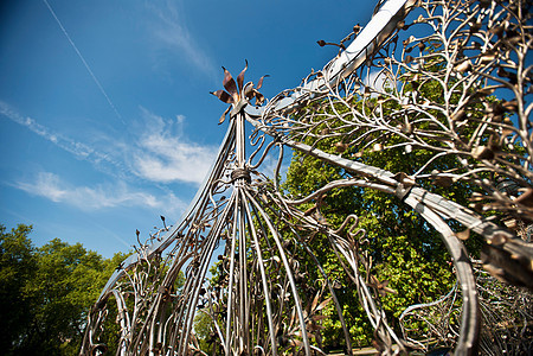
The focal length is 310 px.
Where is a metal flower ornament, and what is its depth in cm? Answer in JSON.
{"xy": [238, 93], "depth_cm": 169.6}
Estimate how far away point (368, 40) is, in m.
1.16
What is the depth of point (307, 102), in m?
1.37
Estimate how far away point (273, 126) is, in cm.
141.9
